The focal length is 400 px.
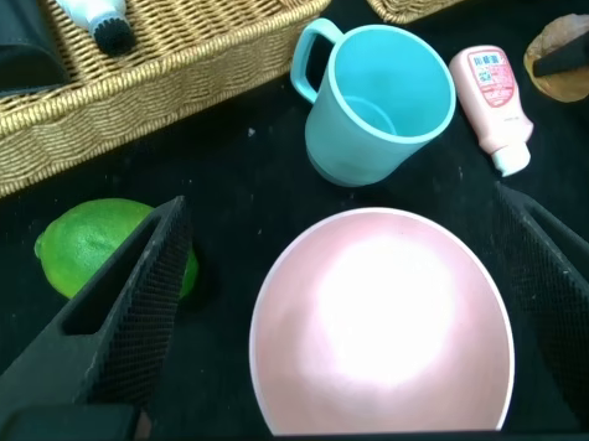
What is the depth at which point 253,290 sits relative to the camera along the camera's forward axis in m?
0.28

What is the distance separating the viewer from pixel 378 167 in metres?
0.26

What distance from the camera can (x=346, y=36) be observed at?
23.3 cm

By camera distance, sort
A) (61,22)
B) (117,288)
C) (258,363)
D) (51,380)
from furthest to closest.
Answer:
1. (61,22)
2. (258,363)
3. (117,288)
4. (51,380)

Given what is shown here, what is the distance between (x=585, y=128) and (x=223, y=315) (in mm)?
385

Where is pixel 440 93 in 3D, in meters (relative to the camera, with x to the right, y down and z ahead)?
(0.092, -0.079, 0.246)

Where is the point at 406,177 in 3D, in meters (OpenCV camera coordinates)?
(0.092, -0.035, 0.326)

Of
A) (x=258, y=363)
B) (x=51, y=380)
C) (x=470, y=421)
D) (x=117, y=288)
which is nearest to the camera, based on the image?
(x=51, y=380)

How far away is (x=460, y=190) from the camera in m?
0.33

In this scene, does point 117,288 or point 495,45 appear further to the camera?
point 495,45

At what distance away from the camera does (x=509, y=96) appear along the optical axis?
1.101ft

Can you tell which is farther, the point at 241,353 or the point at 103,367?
the point at 241,353

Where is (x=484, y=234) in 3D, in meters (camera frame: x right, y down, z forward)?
(0.157, 0.012, 0.326)

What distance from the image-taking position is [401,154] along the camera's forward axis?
0.24 m

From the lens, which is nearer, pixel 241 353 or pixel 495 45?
pixel 241 353

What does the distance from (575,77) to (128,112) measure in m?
0.38

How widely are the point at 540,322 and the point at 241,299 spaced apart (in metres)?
0.20

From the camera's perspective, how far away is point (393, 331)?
0.901 feet

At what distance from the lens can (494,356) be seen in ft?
0.76

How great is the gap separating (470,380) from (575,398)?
0.17 meters

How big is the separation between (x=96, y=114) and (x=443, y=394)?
272 millimetres

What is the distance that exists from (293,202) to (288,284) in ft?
0.27

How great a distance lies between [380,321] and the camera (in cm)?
27.6
